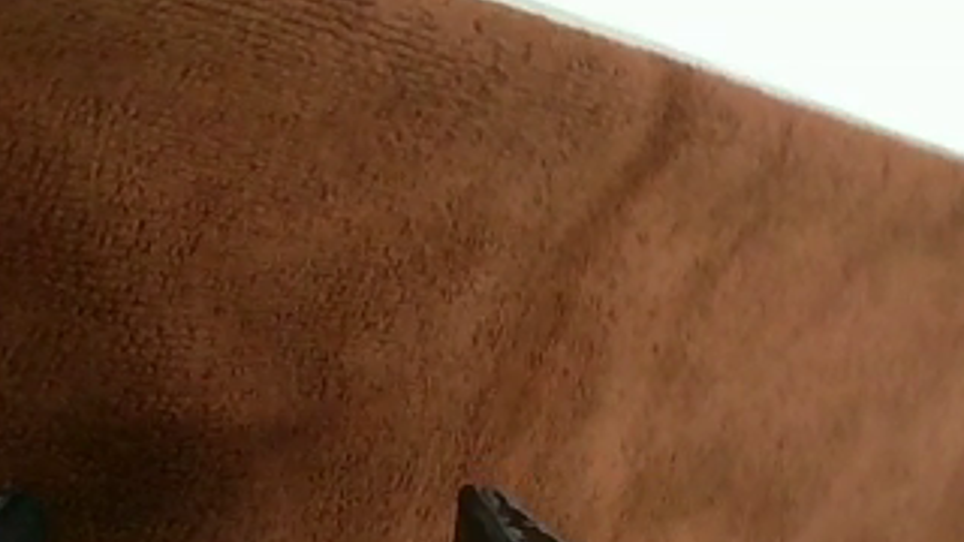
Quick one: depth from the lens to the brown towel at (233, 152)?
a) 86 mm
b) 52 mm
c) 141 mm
c
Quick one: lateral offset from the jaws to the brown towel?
left 1 mm
